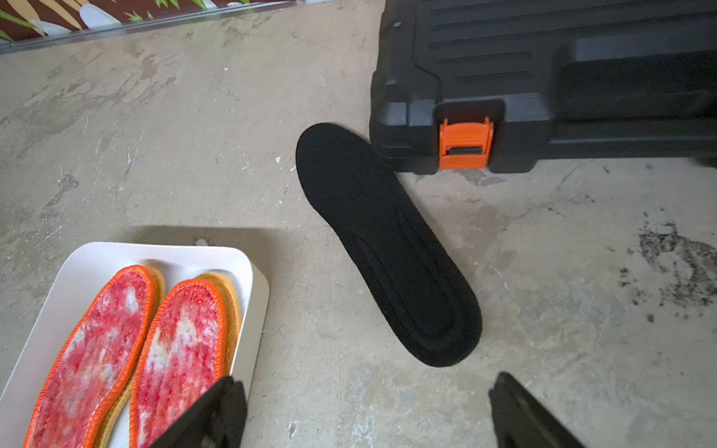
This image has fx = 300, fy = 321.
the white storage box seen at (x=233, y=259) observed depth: 253 millimetres
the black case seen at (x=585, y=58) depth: 197 millimetres
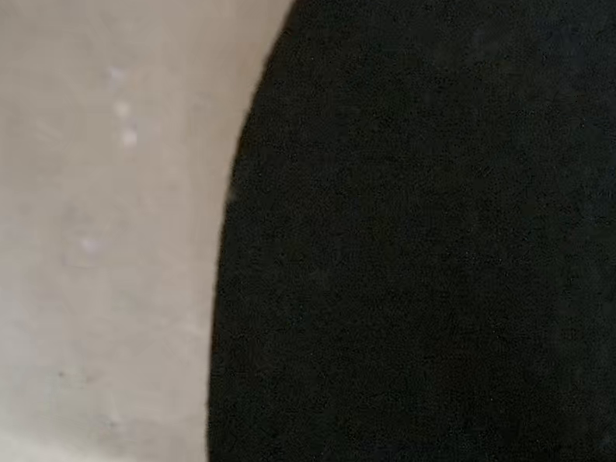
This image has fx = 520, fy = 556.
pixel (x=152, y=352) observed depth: 103 millimetres
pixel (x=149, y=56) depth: 86 millimetres
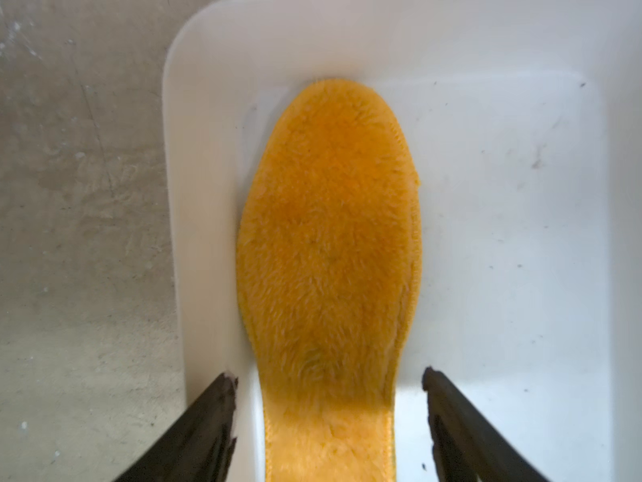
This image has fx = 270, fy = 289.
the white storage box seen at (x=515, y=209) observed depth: 118 millimetres
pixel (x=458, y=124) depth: 118 millimetres
